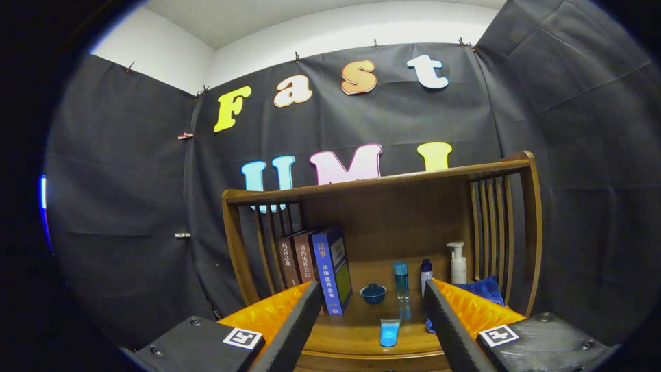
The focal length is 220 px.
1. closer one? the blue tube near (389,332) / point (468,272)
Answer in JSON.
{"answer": "blue tube near (389,332)"}
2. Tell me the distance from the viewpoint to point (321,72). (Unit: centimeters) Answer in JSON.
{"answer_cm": 117.0}
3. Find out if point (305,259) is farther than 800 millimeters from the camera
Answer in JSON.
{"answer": false}
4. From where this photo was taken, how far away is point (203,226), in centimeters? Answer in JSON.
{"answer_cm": 120.5}
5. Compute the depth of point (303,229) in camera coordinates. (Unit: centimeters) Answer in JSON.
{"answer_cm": 65.4}
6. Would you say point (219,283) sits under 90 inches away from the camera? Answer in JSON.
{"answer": true}
